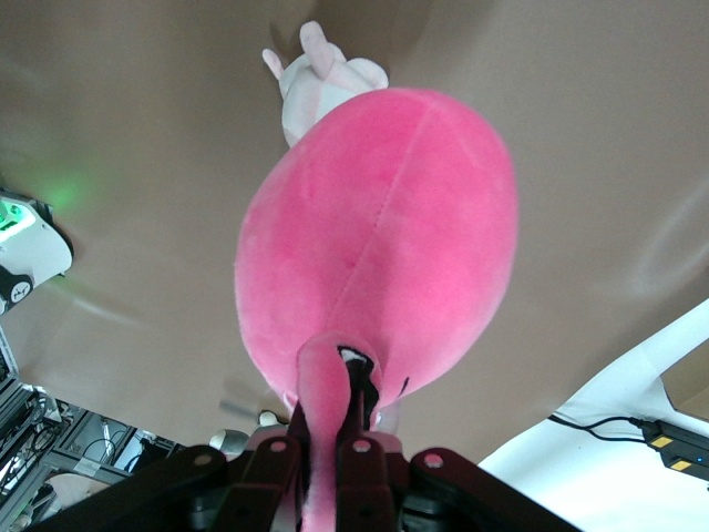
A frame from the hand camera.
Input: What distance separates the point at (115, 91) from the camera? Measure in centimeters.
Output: Approx. 56.7 centimeters
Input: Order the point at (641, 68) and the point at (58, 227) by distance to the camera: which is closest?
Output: The point at (641, 68)
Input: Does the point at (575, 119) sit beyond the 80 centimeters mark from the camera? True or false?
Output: False
